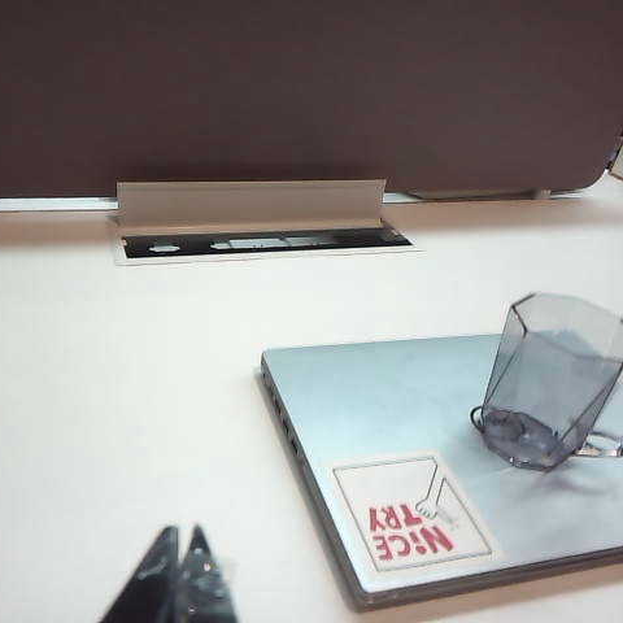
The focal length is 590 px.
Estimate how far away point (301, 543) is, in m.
0.376
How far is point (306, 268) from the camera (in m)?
0.692
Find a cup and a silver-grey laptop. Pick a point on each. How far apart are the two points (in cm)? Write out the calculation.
Cup: at (565, 349), depth ≈ 37.6 cm
Silver-grey laptop: at (427, 515), depth ≈ 37.7 cm
Gap in the image plane ≈ 13.7 cm
Depth gap = 37.7 − 37.6 = 0.1 cm
Straight-line distance = √(gap in the image plane² + depth gap²) = √(13.7² + 0.1²) = 13.7 cm
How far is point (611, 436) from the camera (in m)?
0.456
